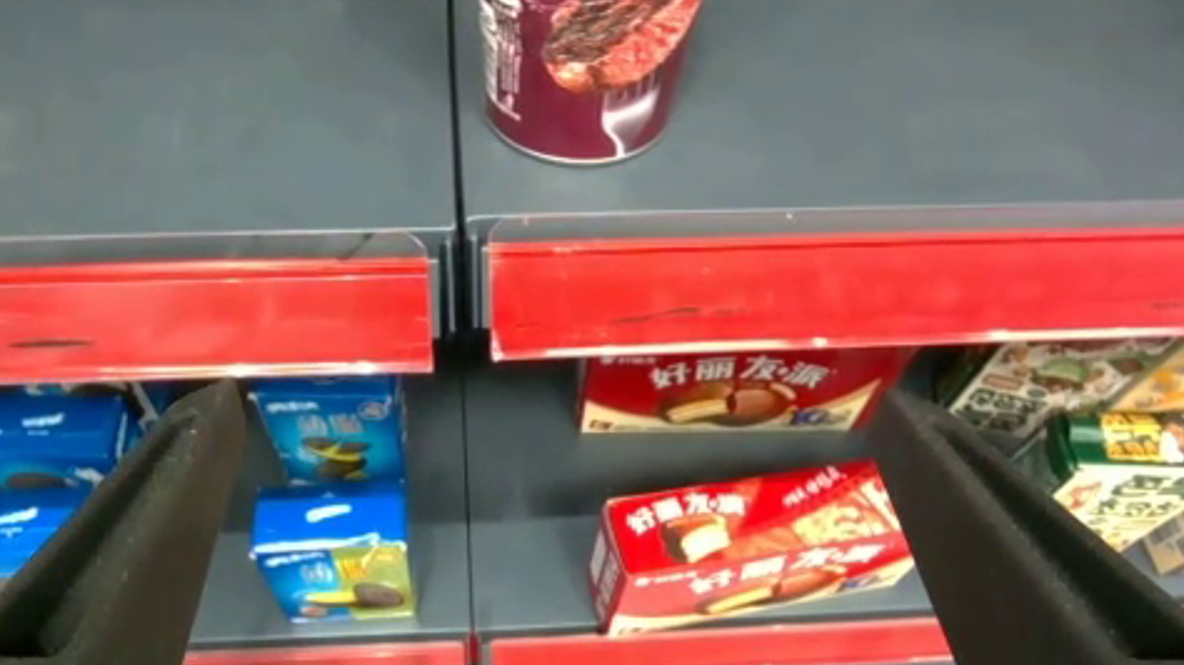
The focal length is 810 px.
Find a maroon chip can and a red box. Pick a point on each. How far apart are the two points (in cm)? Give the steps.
Maroon chip can: pixel (583, 41), depth ≈ 29.0 cm
Red box: pixel (715, 551), depth ≈ 55.5 cm
Gap in the image plane ≈ 25.2 cm
Depth gap = 55.5 − 29.0 = 26.5 cm
Distance = √(gap in the image plane² + depth gap²) = √(25.2² + 26.5²) = 36.6 cm
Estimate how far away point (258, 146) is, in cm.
31.5
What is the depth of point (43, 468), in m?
0.54
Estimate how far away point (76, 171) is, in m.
0.30
